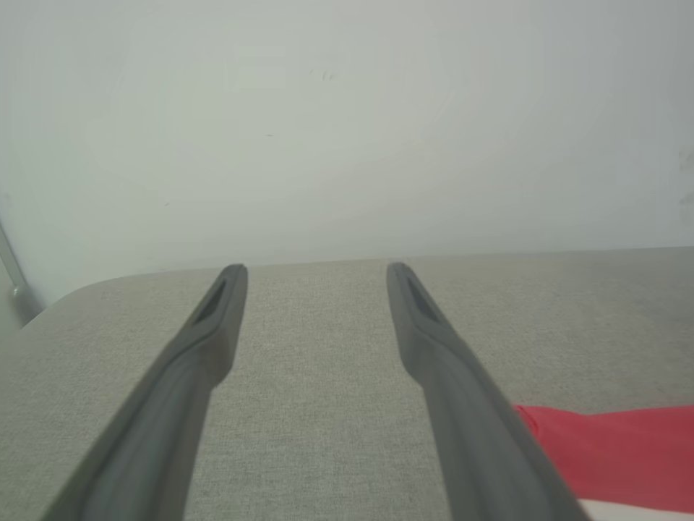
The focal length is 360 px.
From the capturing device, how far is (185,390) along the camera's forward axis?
6.7 centimetres

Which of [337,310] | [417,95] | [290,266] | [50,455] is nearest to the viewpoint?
[50,455]

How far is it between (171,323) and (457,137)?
1.823 feet

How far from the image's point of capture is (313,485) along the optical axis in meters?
0.225

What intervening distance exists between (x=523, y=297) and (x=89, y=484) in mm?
432

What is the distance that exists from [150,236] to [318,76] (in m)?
0.444

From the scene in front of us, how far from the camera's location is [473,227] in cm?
72.5

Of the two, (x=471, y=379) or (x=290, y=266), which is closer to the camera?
(x=471, y=379)

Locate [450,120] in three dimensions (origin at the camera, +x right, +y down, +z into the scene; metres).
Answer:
(0.182, -0.249, 0.629)

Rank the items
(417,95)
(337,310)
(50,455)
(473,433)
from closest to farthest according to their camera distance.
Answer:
(473,433), (50,455), (337,310), (417,95)

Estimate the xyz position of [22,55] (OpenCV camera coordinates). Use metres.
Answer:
(-0.529, -0.334, 0.519)

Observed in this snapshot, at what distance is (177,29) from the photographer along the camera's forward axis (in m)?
0.531

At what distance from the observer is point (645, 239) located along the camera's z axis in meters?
0.776

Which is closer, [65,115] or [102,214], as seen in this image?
[65,115]

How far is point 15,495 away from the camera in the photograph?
0.215m

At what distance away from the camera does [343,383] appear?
0.971 ft

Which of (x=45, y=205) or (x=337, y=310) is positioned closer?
(x=337, y=310)

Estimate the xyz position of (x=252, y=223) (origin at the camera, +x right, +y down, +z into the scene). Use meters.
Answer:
(-0.185, -0.072, 0.686)

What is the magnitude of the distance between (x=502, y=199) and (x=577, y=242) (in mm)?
212

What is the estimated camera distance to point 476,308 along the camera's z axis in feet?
1.284

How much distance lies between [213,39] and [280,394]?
55.2cm

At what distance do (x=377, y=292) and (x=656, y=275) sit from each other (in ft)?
1.192

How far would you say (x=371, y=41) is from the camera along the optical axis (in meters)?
0.564
